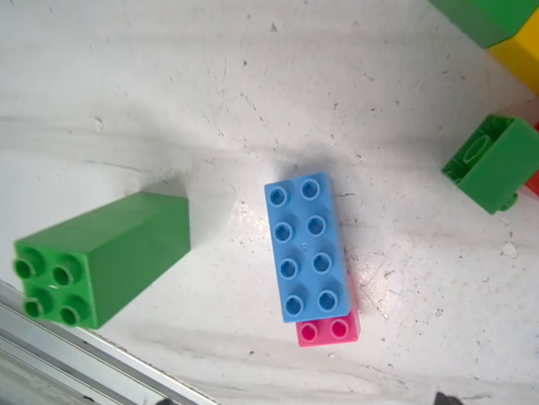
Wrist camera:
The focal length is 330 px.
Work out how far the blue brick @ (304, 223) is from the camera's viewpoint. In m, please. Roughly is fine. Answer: Around 0.16m.
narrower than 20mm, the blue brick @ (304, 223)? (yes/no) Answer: No.
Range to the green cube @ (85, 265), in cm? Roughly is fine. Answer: It's roughly 12cm from the lens.
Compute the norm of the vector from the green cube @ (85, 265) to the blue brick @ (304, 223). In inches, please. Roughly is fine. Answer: Around 4in.
